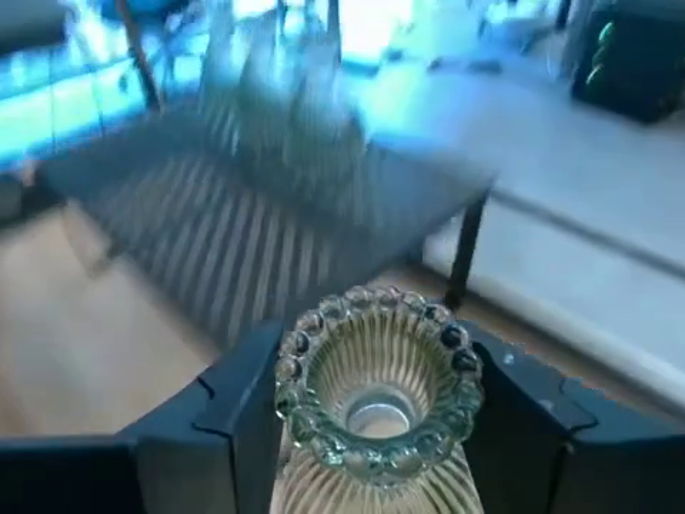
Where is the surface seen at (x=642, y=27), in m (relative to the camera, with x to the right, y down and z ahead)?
(1.402, -1.072, 2.213)

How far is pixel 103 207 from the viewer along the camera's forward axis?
1.024 feet

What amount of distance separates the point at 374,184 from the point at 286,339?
23.6 cm

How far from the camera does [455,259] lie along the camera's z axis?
388mm

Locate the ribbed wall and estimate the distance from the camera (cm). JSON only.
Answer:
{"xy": [308, 429], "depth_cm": 8.5}

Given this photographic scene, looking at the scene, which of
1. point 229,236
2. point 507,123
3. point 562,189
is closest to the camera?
point 229,236

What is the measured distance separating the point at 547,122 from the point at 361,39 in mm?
1677

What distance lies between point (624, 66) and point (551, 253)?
1337 millimetres

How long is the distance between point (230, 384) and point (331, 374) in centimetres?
2.6

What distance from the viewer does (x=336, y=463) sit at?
0.081 metres

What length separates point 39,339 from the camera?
0.406 metres

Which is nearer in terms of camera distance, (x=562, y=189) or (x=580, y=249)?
(x=580, y=249)

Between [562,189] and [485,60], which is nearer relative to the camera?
[562,189]

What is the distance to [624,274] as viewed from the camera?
1.559m

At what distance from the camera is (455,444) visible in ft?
0.272

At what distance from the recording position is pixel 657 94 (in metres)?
2.280

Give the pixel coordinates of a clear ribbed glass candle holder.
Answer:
[376, 389]

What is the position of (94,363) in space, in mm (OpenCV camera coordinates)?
(-209, 90, 383)

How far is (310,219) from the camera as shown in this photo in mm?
290
